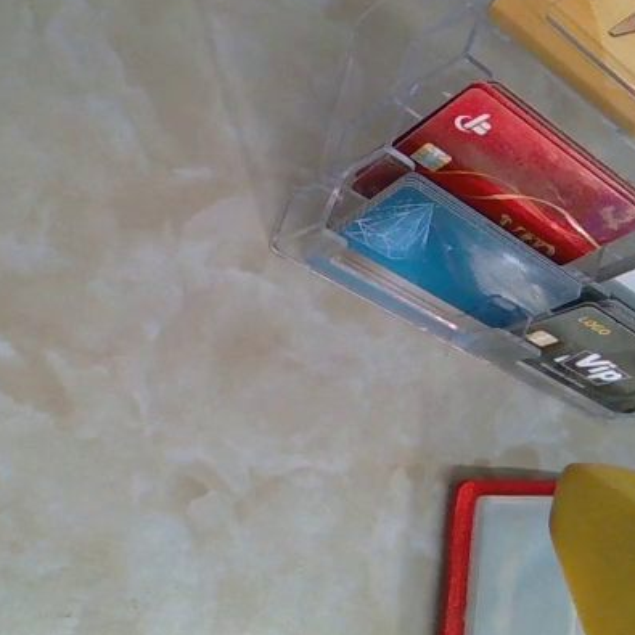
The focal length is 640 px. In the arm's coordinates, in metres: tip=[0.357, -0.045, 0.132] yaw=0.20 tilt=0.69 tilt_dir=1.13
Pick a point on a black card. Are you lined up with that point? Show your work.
Black card: pixel (613, 354)
Going straight down, the gripper lands at: (71, 397)
Gap right in the image ~ 0.199 m
Gap up in the image ~ 0.012 m
Image right, in the arm's axes = (cos(yaw), sin(yaw)) = (cos(0.20), sin(0.20)) = (0.980, 0.199)
Image up, in the arm's axes = (-sin(yaw), cos(yaw)) = (-0.199, 0.980)
Move = gap right * image right + gap up * image up = 0.199 * (0.980, 0.199) + 0.012 * (-0.199, 0.980) = (0.193, 0.051) m
Target = tip + move = (0.357, -0.045) + (0.193, 0.051) = (0.550, 0.006) m
Length of the move = sqrt(0.193**2 + 0.051**2) = 0.200 m
Lined up (within 0.02 m)? 0.200 >= 0.02, so no
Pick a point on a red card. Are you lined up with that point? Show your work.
Red card: pixel (532, 177)
Going straight down, the gripper lands at: (71, 397)
Gap right in the image ~ 0.127 m
Gap up in the image ~ 0.070 m
Image right, in the arm's axes = (cos(yaw), sin(yaw)) = (cos(0.20), sin(0.20)) = (0.980, 0.199)
Image up, in the arm's axes = (-sin(yaw), cos(yaw)) = (-0.199, 0.980)
Move = gap right * image right + gap up * image up = 0.127 * (0.980, 0.199) + 0.070 * (-0.199, 0.980) = (0.111, 0.094) m
Target = tip + move = (0.357, -0.045) + (0.111, 0.094) = (0.468, 0.049) m
Length of the move = sqrt(0.111**2 + 0.094**2) = 0.145 m
Lined up (within 0.02 m)? 0.145 >= 0.02, so no
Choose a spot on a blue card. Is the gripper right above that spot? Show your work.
Blue card: pixel (452, 249)
Going straight down, the gripper lands at: (71, 397)
Gap right in the image ~ 0.116 m
Gap up in the image ~ 0.049 m
Image right, in the arm's axes = (cos(yaw), sin(yaw)) = (cos(0.20), sin(0.20)) = (0.980, 0.199)
Image up, in the arm's axes = (-sin(yaw), cos(yaw)) = (-0.199, 0.980)
Move = gap right * image right + gap up * image up = 0.116 * (0.980, 0.199) + 0.049 * (-0.199, 0.980) = (0.104, 0.071) m
Target = tip + move = (0.357, -0.045) + (0.104, 0.071) = (0.461, 0.026) m
Length of the move = sqrt(0.104**2 + 0.071**2) = 0.126 m
Lined up (within 0.02 m)? 0.126 >= 0.02, so no
